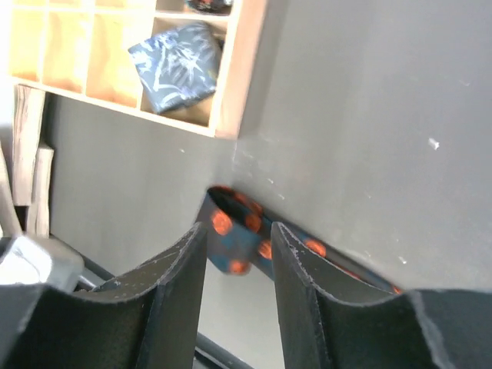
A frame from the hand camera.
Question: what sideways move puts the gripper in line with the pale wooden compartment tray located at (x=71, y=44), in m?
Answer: Left: 0.246 m

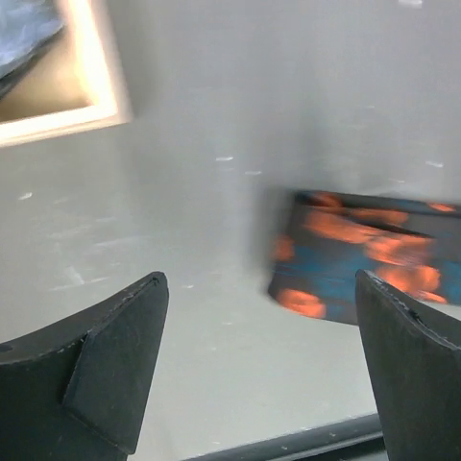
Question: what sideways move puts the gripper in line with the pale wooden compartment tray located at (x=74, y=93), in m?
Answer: Left: 0.112 m

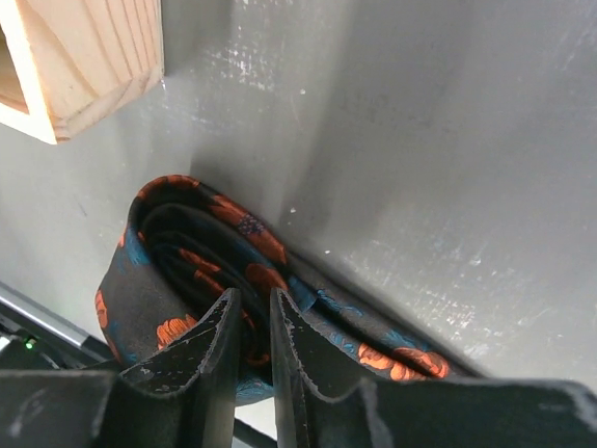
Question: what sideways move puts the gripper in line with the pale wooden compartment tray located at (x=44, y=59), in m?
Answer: Left: 0.047 m

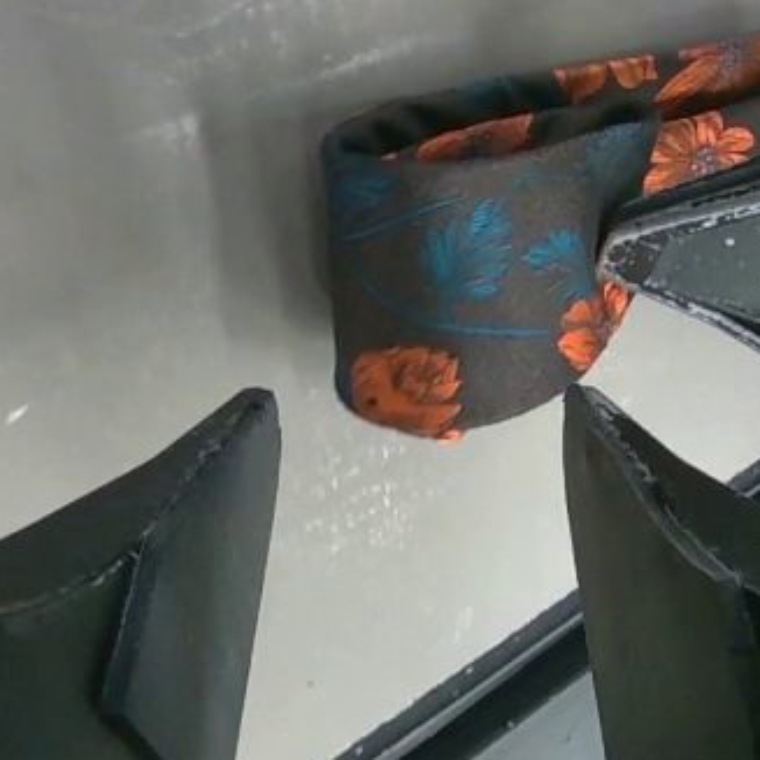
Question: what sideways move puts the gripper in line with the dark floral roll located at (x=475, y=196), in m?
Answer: Right: 0.010 m

